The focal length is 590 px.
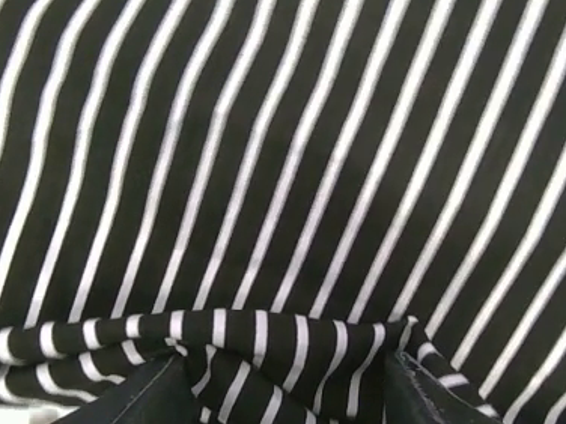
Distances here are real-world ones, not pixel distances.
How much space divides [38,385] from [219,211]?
0.067 m

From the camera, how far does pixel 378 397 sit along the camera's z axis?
15.5cm

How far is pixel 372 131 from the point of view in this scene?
152 mm

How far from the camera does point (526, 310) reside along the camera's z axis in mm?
150

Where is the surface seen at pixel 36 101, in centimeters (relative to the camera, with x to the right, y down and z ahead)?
(-6.5, -2.9, 16.2)

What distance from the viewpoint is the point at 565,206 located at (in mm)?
146

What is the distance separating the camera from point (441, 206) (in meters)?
0.150

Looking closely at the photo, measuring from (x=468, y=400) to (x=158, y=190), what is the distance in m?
0.099

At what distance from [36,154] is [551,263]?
0.139 m

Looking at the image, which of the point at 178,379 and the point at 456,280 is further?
the point at 456,280

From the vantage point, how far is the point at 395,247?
153 millimetres

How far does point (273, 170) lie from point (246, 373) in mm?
53

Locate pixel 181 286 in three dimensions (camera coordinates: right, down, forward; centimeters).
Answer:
(-2.8, 2.1, 16.2)

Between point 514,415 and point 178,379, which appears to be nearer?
point 178,379

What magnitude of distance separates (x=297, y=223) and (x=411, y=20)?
0.059 meters

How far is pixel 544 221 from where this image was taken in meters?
0.147

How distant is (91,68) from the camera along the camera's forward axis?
16.0 centimetres

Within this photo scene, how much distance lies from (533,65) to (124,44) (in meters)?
0.104

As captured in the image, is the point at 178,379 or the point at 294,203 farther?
the point at 294,203

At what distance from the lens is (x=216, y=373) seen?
14.8 cm

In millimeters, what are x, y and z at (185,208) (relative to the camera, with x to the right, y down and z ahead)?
(-26, -1, 161)
